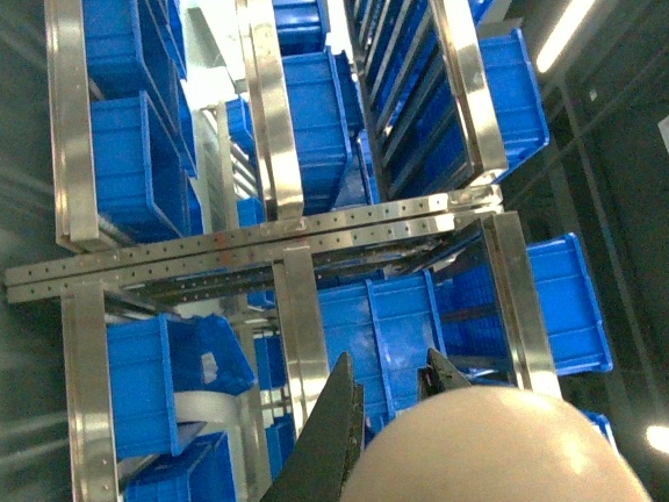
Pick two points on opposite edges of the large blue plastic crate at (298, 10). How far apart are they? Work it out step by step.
Physical size ≈ 15.0 cm
Edges: (275, 14), (325, 7)
Size in pixels = √((325 - 275)² + (14 - 7)²) = 50 px
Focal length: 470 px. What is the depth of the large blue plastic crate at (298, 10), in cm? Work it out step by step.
Depth = focal length · physical size / size in pixels = 470 · 15.0 / 50 = 141.0 cm
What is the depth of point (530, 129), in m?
1.291
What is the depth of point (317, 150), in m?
1.272
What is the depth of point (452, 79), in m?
1.299
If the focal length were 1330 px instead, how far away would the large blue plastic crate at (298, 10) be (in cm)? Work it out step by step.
Depth = focal length · physical size / size in pixels = 1330 · 15.0 / 50 = 399.0 cm
